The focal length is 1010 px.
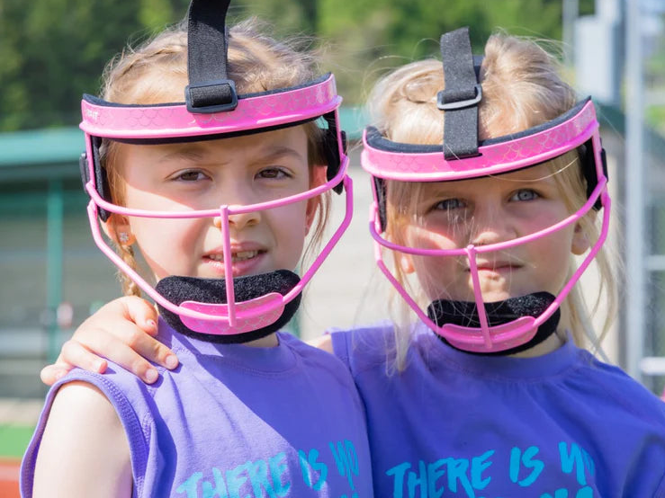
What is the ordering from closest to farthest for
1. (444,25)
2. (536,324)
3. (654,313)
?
(536,324) < (654,313) < (444,25)

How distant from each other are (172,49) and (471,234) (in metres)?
0.74

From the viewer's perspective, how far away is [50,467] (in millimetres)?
1668

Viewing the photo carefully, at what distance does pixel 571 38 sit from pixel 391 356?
95.9 ft

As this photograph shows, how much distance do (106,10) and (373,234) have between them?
44.3 metres

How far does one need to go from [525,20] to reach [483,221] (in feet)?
134

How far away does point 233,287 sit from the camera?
1842mm

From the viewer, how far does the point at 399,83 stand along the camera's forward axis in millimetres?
2496

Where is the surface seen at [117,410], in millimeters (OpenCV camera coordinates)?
(-367, 275, 1732)

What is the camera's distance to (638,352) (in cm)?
771

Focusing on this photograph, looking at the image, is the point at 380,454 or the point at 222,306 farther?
the point at 380,454

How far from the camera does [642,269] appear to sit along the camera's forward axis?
780 centimetres

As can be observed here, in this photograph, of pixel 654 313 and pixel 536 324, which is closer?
pixel 536 324

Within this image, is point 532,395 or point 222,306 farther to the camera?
point 532,395

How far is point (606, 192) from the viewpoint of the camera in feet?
7.75

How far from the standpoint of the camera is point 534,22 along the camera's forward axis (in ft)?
135

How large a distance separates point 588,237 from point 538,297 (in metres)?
0.32

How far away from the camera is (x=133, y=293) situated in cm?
215

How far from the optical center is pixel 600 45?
8979 mm

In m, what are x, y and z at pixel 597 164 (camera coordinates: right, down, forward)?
(0.61, -0.19, 2.32)

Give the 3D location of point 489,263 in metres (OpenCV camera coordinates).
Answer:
(0.34, 0.03, 2.20)

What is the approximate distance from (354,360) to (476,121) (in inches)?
25.5

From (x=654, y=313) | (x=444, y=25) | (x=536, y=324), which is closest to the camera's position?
(x=536, y=324)
